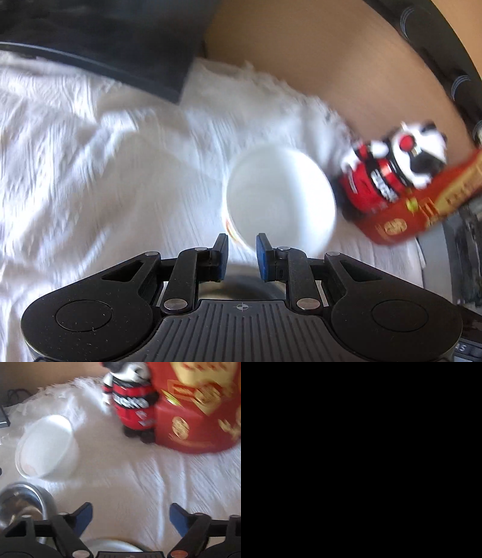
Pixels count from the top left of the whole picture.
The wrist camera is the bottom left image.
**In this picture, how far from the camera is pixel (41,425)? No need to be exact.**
Pixel (41,425) has a depth from the camera of 35 cm.

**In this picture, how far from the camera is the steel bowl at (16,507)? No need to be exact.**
The steel bowl at (16,507) has a depth from the camera of 30 cm.

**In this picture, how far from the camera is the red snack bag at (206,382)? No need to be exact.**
The red snack bag at (206,382) has a depth from the camera of 20 cm.

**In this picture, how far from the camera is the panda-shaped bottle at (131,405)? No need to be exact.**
The panda-shaped bottle at (131,405) has a depth from the camera of 28 cm.

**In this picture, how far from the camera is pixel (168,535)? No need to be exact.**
Pixel (168,535) has a depth from the camera of 25 cm.

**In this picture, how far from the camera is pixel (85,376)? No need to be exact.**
Pixel (85,376) has a depth from the camera of 39 cm.

